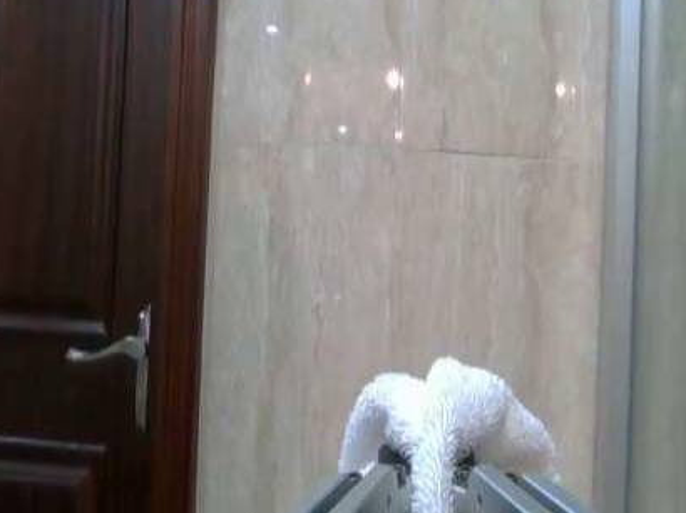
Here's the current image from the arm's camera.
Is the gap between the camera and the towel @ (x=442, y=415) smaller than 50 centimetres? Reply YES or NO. YES
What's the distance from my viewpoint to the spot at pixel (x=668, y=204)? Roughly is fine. 59 centimetres
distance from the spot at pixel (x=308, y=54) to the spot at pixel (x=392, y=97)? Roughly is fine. 12 centimetres
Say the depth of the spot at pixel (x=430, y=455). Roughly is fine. 17 centimetres
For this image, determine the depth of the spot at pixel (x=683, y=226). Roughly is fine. 60 centimetres
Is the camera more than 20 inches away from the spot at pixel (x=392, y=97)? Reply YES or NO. YES
